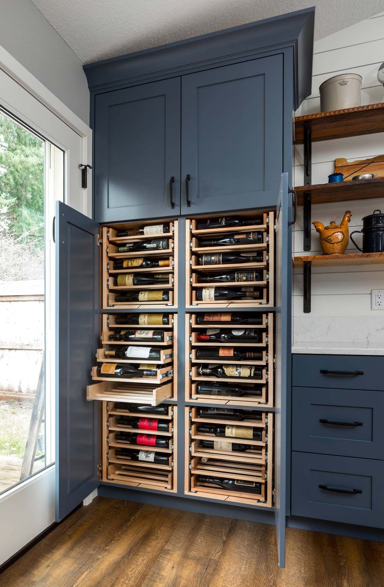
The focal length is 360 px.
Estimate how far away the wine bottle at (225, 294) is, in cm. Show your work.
Endpoints: (195, 294), (262, 293)
Actual size ≈ 37.6 cm
Apparent size = √((262 - 195)² + (294 - 293)²) = 67 px
Depth = focal length · actual size / apparent size = 360 · 37.6 / 67 = 202.0 cm
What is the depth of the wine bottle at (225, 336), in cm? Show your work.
Endpoints: (196, 335), (261, 335)
Actual size ≈ 36.5 cm
Apparent size = 261 - 196 = 65 px
Depth = focal length · actual size / apparent size = 360 · 36.5 / 65 = 202.2 cm
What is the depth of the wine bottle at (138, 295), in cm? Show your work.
Endpoints: (115, 296), (169, 295)
Actual size ≈ 32.4 cm
Apparent size = √((169 - 115)² + (296 - 295)²) = 54 px
Depth = focal length · actual size / apparent size = 360 · 32.4 / 54 = 216.0 cm
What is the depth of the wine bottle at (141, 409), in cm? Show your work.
Endpoints: (113, 408), (168, 409)
Actual size ≈ 32.4 cm
Apparent size = √((168 - 113)² + (409 - 408)²) = 55 px
Depth = focal length · actual size / apparent size = 360 · 32.4 / 55 = 212.1 cm
